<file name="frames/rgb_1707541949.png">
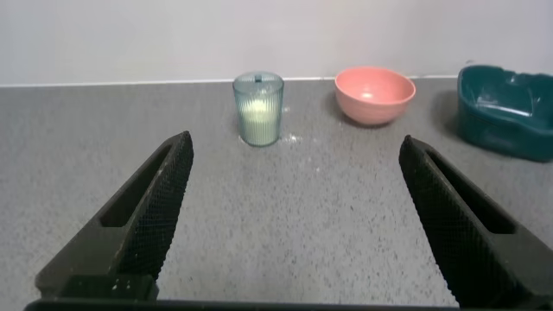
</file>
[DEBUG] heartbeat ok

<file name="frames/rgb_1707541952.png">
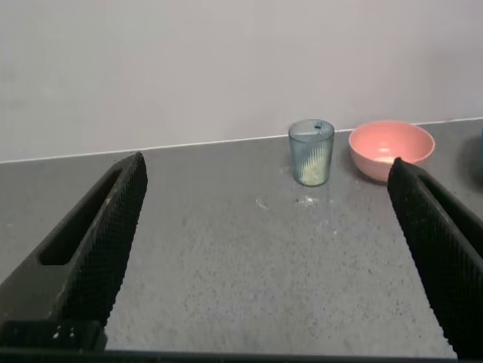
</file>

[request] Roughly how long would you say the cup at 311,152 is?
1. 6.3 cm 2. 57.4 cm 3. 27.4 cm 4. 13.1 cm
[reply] 4
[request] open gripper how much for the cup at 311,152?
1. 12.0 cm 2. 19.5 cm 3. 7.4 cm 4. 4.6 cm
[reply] 3
